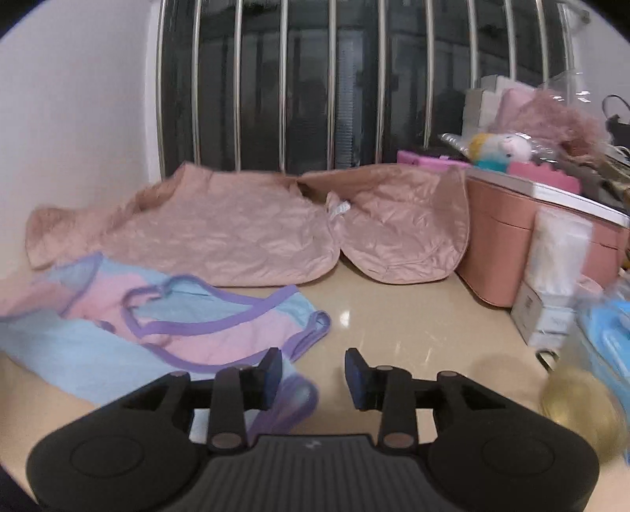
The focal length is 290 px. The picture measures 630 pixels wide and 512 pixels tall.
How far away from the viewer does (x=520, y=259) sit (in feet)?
0.83

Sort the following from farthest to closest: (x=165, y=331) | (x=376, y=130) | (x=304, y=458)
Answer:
(x=376, y=130), (x=165, y=331), (x=304, y=458)

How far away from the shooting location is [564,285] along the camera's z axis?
21.2 cm

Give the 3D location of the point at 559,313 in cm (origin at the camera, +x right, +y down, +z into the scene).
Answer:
(23.8, 2.8, 21.4)

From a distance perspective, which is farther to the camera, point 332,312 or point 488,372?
point 332,312

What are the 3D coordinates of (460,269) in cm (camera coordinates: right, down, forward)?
(19.0, -2.0, 35.4)

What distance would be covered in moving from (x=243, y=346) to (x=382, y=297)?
6.19 inches

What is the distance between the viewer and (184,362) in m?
0.22

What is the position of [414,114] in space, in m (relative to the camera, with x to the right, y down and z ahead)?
(0.268, -0.462, 0.671)

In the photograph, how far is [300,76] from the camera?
67.2cm

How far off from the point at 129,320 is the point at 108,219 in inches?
15.51

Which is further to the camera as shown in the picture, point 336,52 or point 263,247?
point 336,52

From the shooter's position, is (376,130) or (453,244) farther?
(376,130)

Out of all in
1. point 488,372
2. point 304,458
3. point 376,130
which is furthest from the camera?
point 376,130

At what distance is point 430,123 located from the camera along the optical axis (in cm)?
65.8

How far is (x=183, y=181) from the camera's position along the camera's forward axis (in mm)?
716

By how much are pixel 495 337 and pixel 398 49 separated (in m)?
0.77

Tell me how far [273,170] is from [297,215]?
0.33 metres

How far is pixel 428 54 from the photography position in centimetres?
55.8

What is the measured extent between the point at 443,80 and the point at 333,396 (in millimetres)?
821

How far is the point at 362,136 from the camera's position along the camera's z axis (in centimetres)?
78.0

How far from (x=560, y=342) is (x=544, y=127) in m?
0.33

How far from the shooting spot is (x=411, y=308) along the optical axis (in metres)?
0.30
